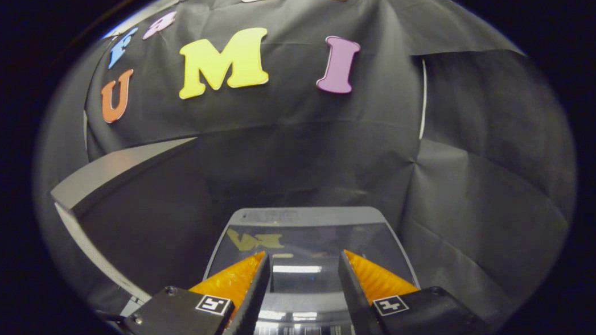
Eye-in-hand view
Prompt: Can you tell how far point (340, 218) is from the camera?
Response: ~36.0 cm

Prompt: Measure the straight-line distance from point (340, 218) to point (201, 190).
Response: ~32.1 cm

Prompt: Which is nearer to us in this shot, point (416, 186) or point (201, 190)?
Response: point (201, 190)

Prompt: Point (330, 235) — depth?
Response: ~33.1 cm

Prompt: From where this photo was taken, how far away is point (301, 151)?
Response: ~75.0 cm

